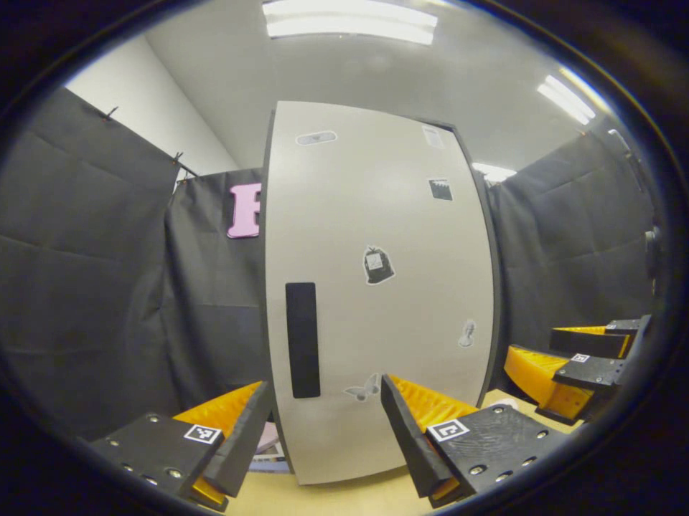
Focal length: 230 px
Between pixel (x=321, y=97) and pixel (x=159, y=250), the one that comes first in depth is pixel (x=159, y=250).
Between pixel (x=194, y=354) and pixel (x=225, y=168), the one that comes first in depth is pixel (x=194, y=354).
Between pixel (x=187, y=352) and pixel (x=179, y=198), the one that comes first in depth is pixel (x=187, y=352).
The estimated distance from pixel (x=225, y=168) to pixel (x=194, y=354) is 235.2 cm.
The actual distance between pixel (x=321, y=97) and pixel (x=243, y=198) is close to 156.1 cm.
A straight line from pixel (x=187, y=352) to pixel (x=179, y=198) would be 91.1 cm long.
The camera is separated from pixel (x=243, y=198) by 104.2 cm.
